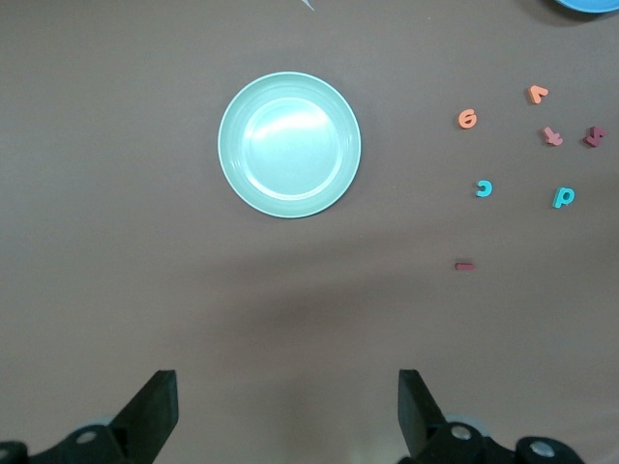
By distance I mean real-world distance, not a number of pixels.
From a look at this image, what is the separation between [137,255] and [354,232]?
0.330 m

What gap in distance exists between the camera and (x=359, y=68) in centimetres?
52.4

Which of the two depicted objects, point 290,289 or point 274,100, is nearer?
point 274,100

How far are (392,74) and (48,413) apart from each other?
2.481ft

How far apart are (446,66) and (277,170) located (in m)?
0.281

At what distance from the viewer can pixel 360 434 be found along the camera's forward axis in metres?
0.627

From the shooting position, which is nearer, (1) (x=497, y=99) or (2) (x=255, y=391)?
(1) (x=497, y=99)

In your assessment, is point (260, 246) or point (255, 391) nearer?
point (260, 246)

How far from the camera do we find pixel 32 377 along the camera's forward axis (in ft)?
1.961

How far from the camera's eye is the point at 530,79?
0.531 metres

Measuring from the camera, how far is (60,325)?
58.3cm

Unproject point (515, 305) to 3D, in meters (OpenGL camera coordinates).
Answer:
(0.324, -0.111, -0.593)

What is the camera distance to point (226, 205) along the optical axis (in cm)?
55.5

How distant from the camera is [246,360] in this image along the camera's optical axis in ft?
1.967

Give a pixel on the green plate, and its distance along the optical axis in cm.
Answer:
[288, 145], 53.7 cm

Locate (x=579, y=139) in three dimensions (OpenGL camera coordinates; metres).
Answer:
(0.395, 0.143, -0.548)

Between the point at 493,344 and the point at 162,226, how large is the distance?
55.3cm

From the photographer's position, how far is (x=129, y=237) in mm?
560
